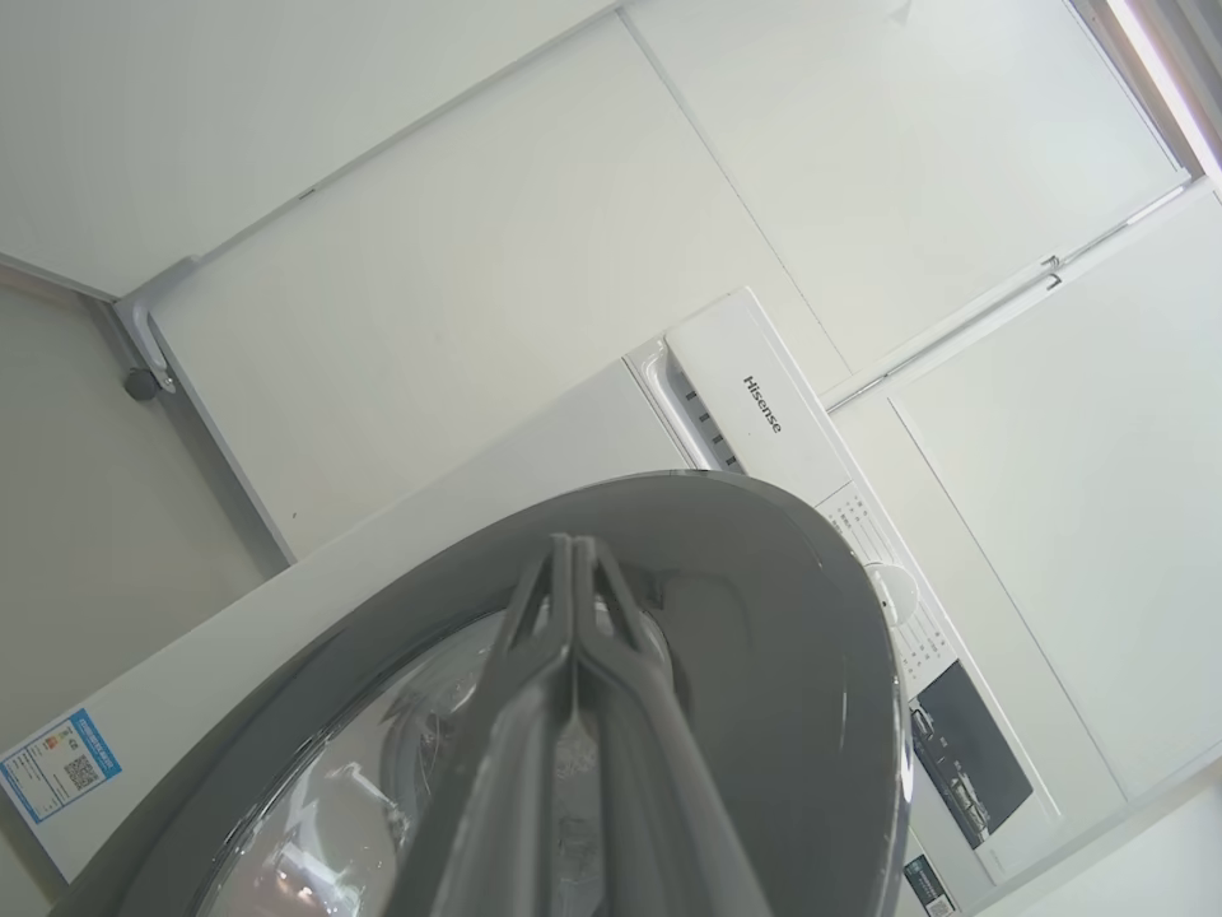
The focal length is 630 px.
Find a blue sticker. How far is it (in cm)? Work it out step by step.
Position in the image: (59, 764)
Edge pixels: (37, 735), (78, 799)
Apparent span = sqrt((78 - 37)^2 + (799 - 735)^2) = 76 px
Physical span: about 6.1 cm
Depth = focal length * physical span / apparent span = 630 * 6.1 / 76 = 50.6 cm
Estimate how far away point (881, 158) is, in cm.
89.5
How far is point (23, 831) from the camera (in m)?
0.484
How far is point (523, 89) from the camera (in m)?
0.950
